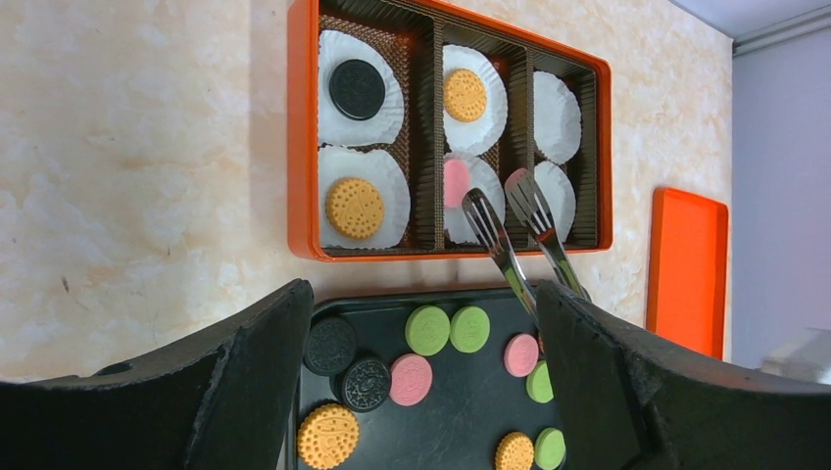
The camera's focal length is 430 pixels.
Out of the black tray at (x=437, y=435) and the green cookie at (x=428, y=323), the one positioned closer to the gripper's fingertips is the green cookie.
Comparing the orange box at (x=405, y=26) and the white paper liner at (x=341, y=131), the object at the greater distance from the gripper's fingertips is the orange box.
